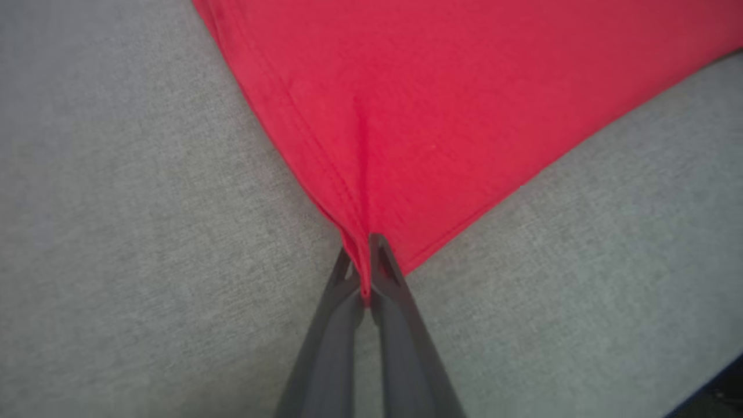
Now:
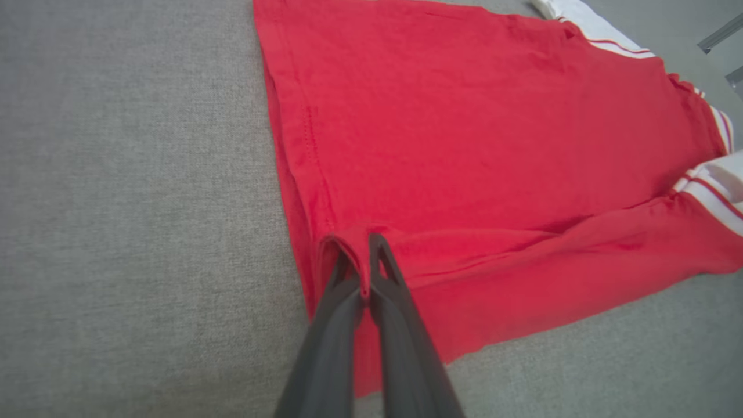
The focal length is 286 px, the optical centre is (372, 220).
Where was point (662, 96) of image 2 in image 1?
out of view
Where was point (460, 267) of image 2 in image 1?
[413, 113]
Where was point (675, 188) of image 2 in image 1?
out of view
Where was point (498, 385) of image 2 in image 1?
[504, 232]
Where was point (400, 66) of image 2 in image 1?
out of view
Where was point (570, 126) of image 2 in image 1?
out of view
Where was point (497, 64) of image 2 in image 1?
out of view
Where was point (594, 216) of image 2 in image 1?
[576, 12]
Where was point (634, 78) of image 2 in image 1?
out of view
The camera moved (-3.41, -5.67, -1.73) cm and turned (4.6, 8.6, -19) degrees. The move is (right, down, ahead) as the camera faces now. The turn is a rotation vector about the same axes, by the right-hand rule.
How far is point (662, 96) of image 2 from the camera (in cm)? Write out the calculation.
Match in image 1: out of view, so can't triangulate
Estimated depth ≈ 26.8 cm
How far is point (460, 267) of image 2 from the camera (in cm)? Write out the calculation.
Match in image 1: (413, 113)
Lens distortion: small
Corrected for the turn = (413, 113) rotated by (-4.6, -8.6, 19) degrees = (398, 151)
Disparity in y = 151 - 267 = -116 px
Pixels from centre = 151 - 220 = -69 px
Depth = (focal length * move down - pixels from centre * move ahead) / disparity = (286 * (-5.67) - (-69) * (-1.73)) / (-116) = (-1621.62 - 119.37) / (-116) = -1740.99 / (-116) = 15.0 cm
